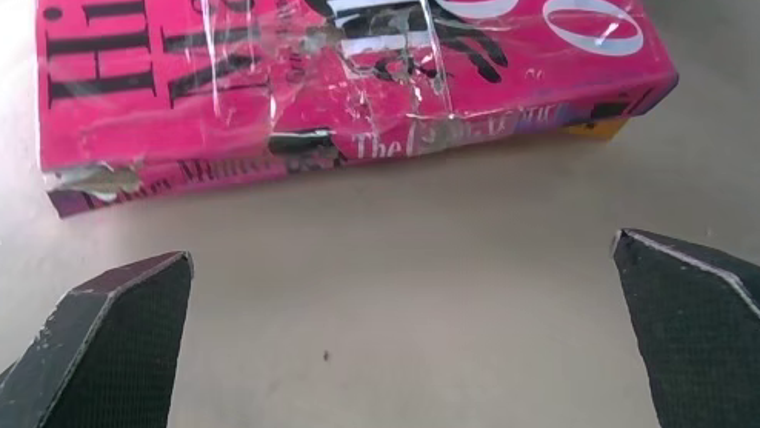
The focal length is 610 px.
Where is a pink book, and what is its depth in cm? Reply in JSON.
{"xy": [250, 20], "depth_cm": 19.6}
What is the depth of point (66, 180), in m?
0.177
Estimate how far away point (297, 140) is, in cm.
18.3
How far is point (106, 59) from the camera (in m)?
0.187
